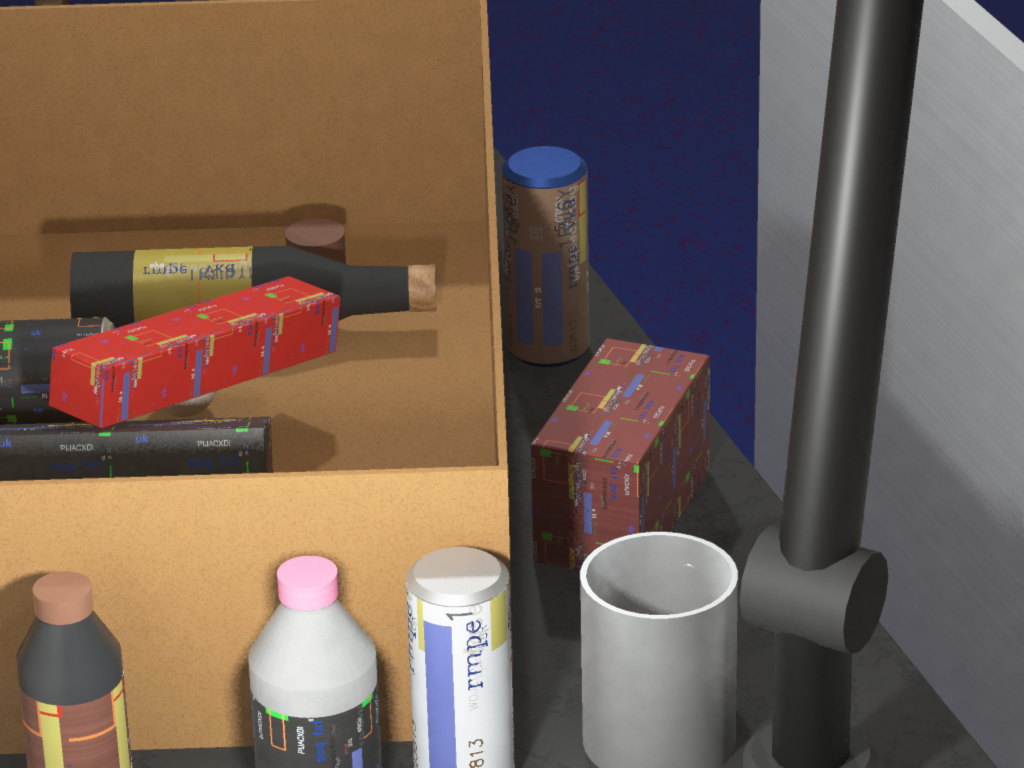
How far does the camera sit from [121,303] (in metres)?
2.313

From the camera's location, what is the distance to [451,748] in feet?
6.229

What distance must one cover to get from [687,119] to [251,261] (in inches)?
67.84

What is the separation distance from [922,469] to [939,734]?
721 millimetres

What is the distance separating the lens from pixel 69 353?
210.7cm

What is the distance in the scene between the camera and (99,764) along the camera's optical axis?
1.894 m

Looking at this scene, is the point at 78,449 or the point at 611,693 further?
the point at 78,449

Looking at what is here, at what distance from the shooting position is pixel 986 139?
2.461 meters

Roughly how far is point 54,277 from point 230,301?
0.846 ft

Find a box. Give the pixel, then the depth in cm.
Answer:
(620, 450), 207.5 cm

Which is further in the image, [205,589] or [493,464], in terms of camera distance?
[493,464]

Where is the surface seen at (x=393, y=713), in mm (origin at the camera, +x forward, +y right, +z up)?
(1965, -64, -177)

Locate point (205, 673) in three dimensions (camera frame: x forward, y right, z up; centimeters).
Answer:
(194.9, -16.3, -15.4)

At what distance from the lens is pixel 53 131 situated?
96.31 inches

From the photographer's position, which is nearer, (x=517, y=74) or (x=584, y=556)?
(x=584, y=556)

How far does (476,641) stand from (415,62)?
660mm

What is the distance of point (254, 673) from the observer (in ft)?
6.020

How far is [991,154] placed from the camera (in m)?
2.458
